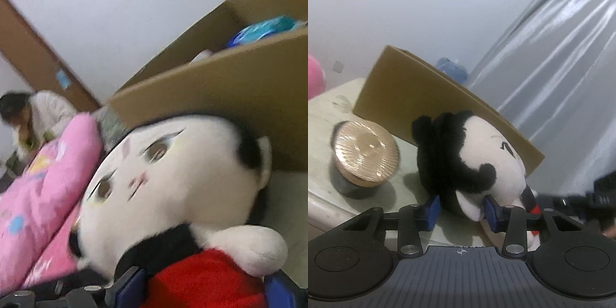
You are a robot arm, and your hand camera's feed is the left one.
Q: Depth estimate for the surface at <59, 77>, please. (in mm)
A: 2511 mm.
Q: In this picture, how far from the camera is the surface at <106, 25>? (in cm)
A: It's 187.2 cm away.
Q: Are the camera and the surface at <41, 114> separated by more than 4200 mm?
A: No
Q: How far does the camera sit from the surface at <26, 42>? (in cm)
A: 240.8 cm, roughly.
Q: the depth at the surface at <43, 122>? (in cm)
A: About 186.0 cm.
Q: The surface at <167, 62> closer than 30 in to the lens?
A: Yes
